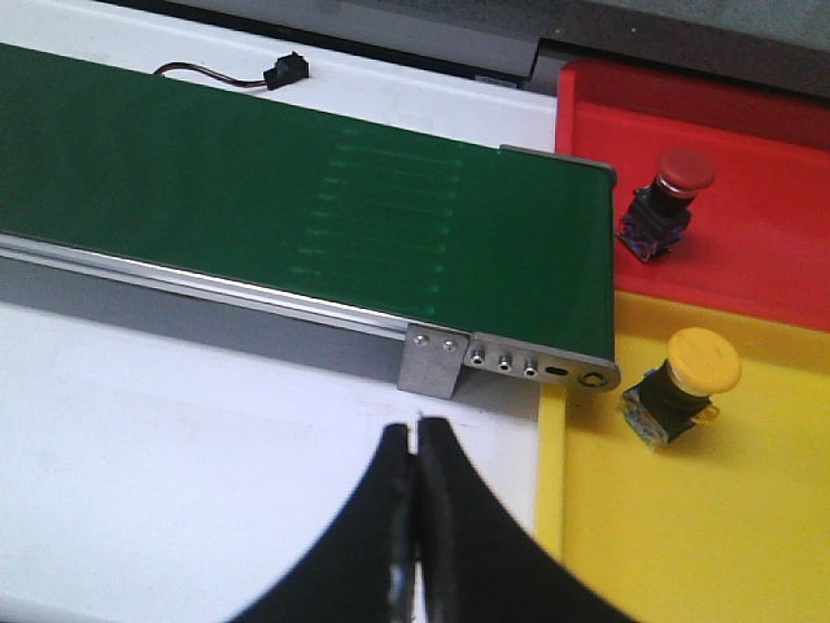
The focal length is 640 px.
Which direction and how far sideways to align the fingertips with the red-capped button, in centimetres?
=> 17.1 centimetres right
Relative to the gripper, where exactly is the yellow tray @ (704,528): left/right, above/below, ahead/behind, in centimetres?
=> 15.7 centimetres right, then 17.2 centimetres down, then 18.9 centimetres forward
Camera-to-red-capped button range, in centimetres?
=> about 41.4 centimetres
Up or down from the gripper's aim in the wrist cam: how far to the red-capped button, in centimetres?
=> 0.3 centimetres up
